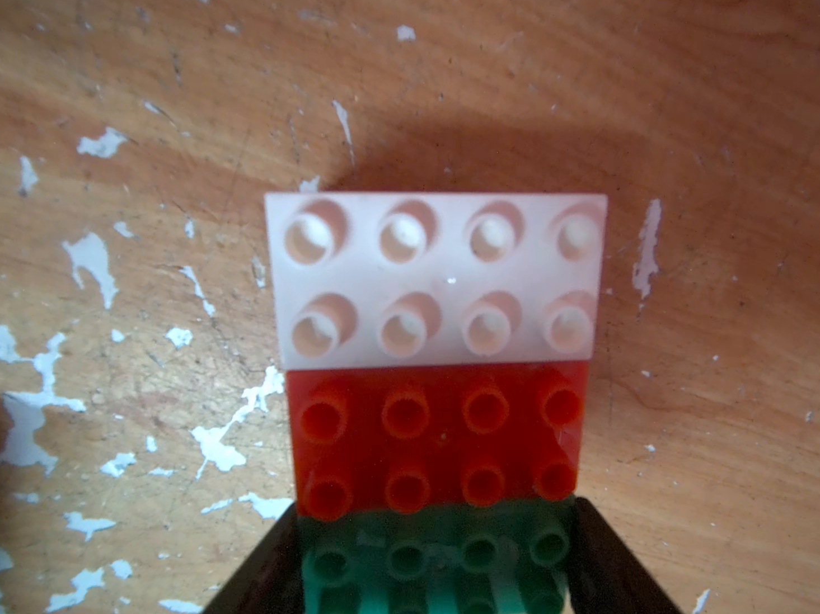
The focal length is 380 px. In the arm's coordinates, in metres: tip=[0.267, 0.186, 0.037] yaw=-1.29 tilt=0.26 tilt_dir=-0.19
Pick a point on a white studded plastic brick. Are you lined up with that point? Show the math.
White studded plastic brick: pixel (437, 275)
Going straight down, the gripper lands at: (444, 521)
Gap right in the image ≈ -0.002 m
Gap up in the image ≈ 0.060 m
Image right, in the arm's axes = (cos(yaw), sin(yaw)) = (cos(-1.29), sin(-1.29)) = (0.277, -0.961)
Image up, in the arm's axes = (-sin(yaw), cos(yaw)) = (0.961, 0.277)
Move = gap right * image right + gap up * image up = -0.002 * (0.277, -0.961) + 0.060 * (0.961, 0.277) = (0.057, 0.019) m
New position = tip + move = (0.267, 0.186) + (0.057, 0.019) = (0.324, 0.205) m
Distance to move = sqrt(0.057^2 + 0.019^2) = 0.060 m
Lined up (within 0.02 m)? 0.060 >= 0.02, so no
